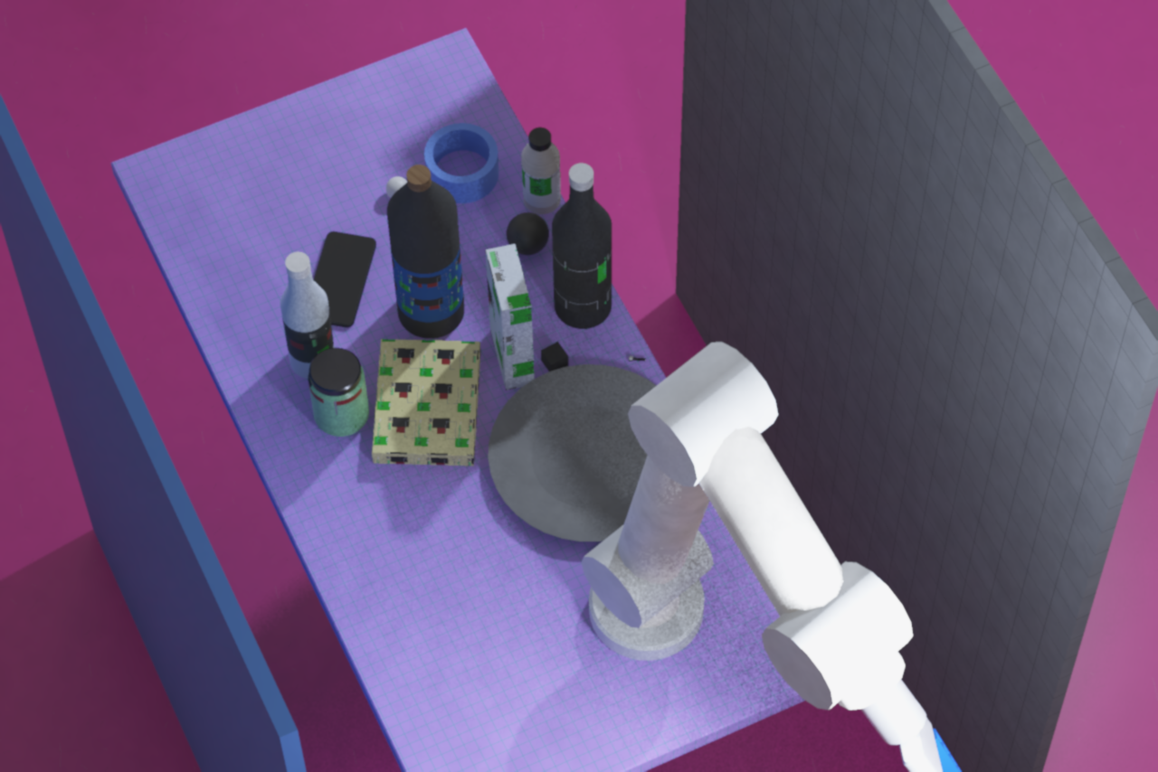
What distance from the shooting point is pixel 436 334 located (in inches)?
157.64

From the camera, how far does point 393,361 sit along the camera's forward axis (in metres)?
3.963

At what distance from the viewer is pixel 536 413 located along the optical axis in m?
3.942

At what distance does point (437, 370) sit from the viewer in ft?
12.978

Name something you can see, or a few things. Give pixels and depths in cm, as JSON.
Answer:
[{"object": "block", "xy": [554, 357], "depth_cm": 396.6}, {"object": "box", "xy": [510, 316], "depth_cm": 382.2}]

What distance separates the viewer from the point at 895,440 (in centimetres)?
435.2

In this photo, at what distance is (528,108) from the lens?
5352mm

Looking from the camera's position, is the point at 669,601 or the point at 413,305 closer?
the point at 669,601

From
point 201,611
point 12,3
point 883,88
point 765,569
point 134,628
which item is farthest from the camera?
point 12,3

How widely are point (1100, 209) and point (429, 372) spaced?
5.570ft

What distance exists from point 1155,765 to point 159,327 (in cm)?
177.0

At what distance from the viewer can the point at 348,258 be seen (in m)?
4.068

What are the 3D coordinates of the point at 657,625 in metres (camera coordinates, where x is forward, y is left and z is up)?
(3.753, -0.095, -0.292)

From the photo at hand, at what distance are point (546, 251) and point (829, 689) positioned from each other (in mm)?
1061

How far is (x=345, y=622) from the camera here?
3.802m

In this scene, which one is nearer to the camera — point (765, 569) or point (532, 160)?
point (765, 569)

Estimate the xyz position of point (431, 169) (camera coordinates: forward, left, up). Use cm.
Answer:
(409.2, 19.5, 28.8)

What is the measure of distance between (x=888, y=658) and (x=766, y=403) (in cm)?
29.8
